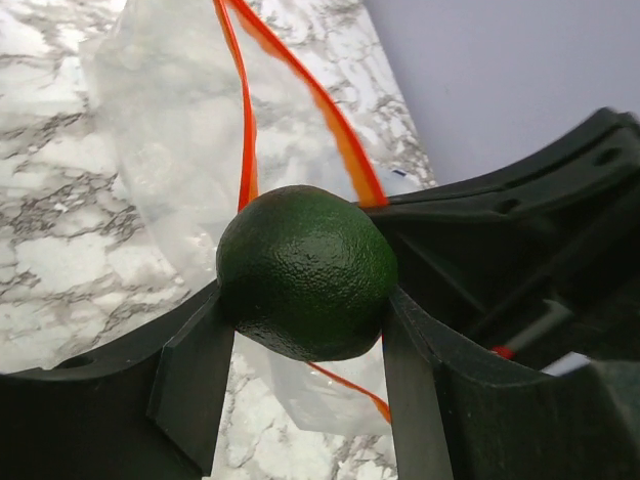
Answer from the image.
The z-distance from the camera to point <50, 106> is thirty-two centimetres.
In this image, the depth of point <416, 43> is roughly seventy-seven centimetres.
Relative to the camera, point <146, 379> sits at a depth of seven centimetres.
For point <295, 229> versus point <264, 406>, closer to the camera is point <295, 229>.
From the viewpoint of this photo, point <221, 246> is thirteen centimetres away.
Measured from the camera, point <417, 209> is sixteen centimetres away.
